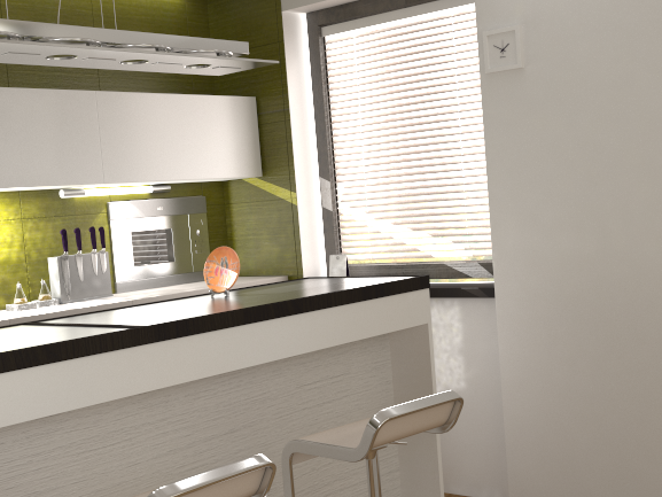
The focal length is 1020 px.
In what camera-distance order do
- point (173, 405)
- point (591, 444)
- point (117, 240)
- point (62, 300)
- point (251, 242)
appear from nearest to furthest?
1. point (173, 405)
2. point (591, 444)
3. point (62, 300)
4. point (117, 240)
5. point (251, 242)

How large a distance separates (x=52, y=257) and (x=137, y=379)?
76.9 inches

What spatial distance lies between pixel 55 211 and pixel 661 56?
2.85 meters

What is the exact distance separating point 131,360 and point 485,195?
2395 millimetres

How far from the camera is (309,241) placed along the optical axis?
549 centimetres

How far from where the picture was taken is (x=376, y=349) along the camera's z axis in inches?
166

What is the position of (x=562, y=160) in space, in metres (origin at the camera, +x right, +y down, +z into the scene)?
(0.97, -0.37, 4.29)

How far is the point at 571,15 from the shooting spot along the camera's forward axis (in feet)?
13.8

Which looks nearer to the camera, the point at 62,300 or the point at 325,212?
the point at 62,300

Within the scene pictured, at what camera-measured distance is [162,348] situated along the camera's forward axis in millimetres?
3084

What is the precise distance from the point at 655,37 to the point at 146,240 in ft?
8.94

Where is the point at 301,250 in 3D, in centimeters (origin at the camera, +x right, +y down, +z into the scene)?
(-16, 1, 544)

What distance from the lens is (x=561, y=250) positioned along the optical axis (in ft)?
14.2

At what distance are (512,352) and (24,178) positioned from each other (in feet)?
7.47

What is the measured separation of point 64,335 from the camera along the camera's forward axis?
300cm

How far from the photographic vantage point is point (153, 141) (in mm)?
4984

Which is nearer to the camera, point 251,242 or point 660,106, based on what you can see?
point 660,106

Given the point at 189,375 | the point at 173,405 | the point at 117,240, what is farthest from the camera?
the point at 117,240

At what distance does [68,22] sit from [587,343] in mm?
2914

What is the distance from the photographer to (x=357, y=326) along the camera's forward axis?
149 inches

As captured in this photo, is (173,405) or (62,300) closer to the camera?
(173,405)

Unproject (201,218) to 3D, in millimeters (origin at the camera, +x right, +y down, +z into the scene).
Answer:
(-718, -164, 5636)

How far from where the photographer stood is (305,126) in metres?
5.50
